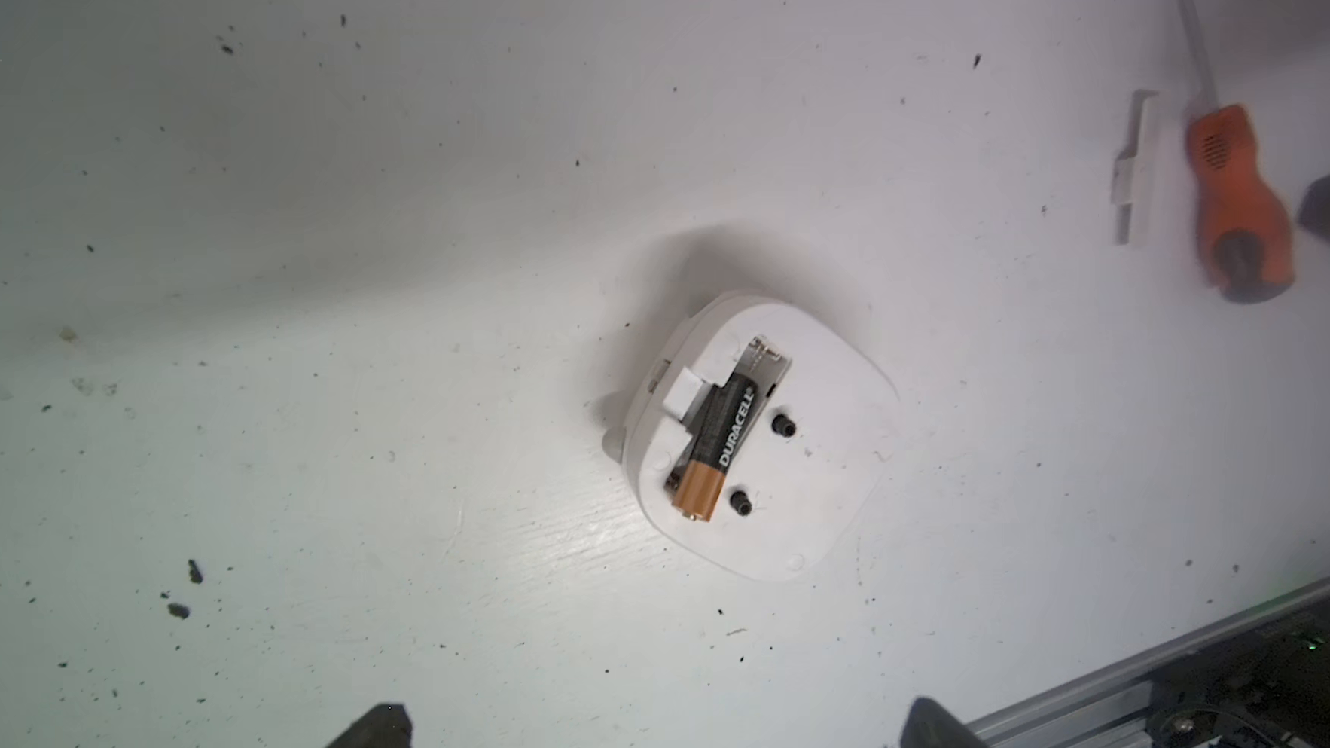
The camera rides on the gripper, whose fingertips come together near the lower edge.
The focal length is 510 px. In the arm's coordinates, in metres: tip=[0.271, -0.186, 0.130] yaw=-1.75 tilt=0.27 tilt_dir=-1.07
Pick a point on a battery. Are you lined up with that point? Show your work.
Battery: pixel (705, 447)
Going straight down, the gripper lands at: (592, 480)
Gap right in the image ≈ 0.034 m
Gap up in the image ≈ 0.024 m
Image right, in the arm's axes = (cos(yaw), sin(yaw)) = (cos(-1.75), sin(-1.75)) = (-0.178, -0.984)
Image up, in the arm's axes = (-sin(yaw), cos(yaw)) = (0.984, -0.178)
Move = gap right × image right + gap up × image up = 0.034 × (-0.178, -0.984) + 0.024 × (0.984, -0.178) = (0.018, -0.038) m
New position = tip + move = (0.271, -0.186) + (0.018, -0.038) = (0.289, -0.224) m
Distance to move = √(0.018² + (-0.038)²) = 0.042 m
Lined up (within 0.02 m)? 0.042 ≥ 0.02, so no
